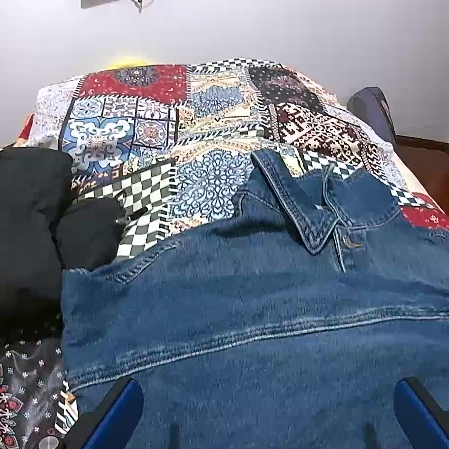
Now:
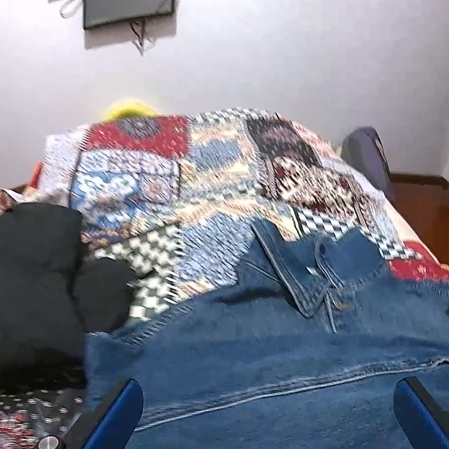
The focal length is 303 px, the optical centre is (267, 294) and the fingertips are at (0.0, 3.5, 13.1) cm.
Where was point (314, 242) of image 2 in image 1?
[321, 178]
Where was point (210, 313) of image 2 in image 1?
[205, 246]
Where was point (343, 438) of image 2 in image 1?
[359, 390]
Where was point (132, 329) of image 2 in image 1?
[116, 267]
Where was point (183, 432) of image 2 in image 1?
[170, 379]
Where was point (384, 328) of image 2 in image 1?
[397, 272]
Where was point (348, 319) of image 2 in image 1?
[358, 259]
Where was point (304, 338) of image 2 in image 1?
[311, 275]
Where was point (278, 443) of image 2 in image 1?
[283, 393]
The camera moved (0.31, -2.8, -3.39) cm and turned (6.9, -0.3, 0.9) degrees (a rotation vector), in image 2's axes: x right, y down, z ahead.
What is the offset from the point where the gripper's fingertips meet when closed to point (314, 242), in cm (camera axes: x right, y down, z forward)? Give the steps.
Match in image 1: (321, 178)
Lens distortion: too large to triangulate
Estimated depth: about 35.8 cm
Right of the camera: about 5.7 cm
Down from the camera: about -6.2 cm
Offset = (right, down, depth) - fingertips = (5.7, -6.2, 35.8) - (0.0, 3.5, 13.1) = (5.7, -9.7, 22.7) cm
Between the fingers? no
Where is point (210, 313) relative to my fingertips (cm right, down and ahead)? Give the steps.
Match in image 1: (205, 246)
Lens distortion: small
Without the rotation = (205, 246) rotated by (-6.9, 0.3, -0.9) degrees = (207, 284)
Shift in y = 284 - 313 = -29 px
Pixels from centre = 284 - 294 = -10 px
Depth = (focal length * move down - pixels from centre * move ahead) / shift = (303 * (-2.8) - (-10) * (-3.39)) / (-29) = (-848.4 - 33.9) / (-29) = -882.3 / (-29) = 30.4 cm
Right of the camera = (x - centre x) * depth / focal length = (210 - 267) * 30.4 / 303 = -5.7 cm
Down from the camera = (y - centre y) * depth / focal length = (313 - 294) * 30.4 / 303 = 1.9 cm
Offset = (right, down, depth) - fingertips = (-5.7, 1.9, 30.4) - (0.0, 3.5, 13.1) = (-5.7, -1.6, 17.3) cm
Between the fingers? no
